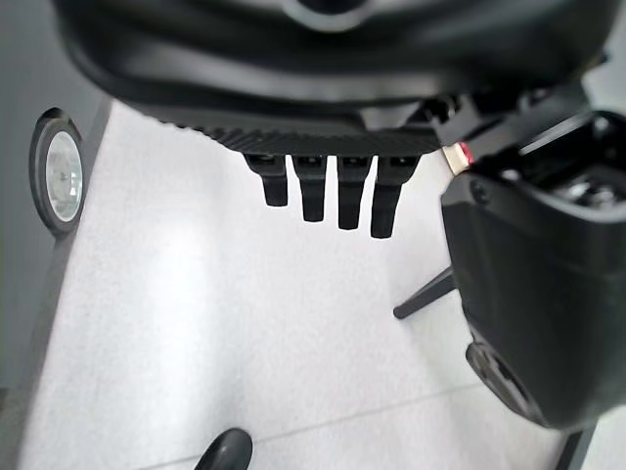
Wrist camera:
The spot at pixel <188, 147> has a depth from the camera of 66 centimetres.
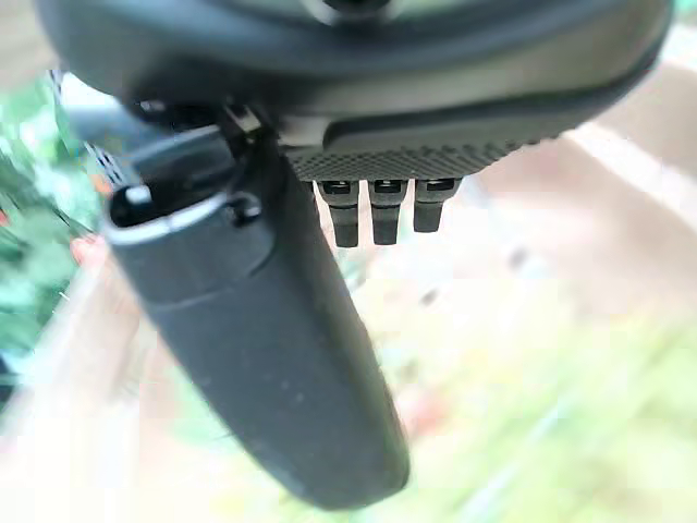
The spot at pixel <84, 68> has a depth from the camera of 4 centimetres.
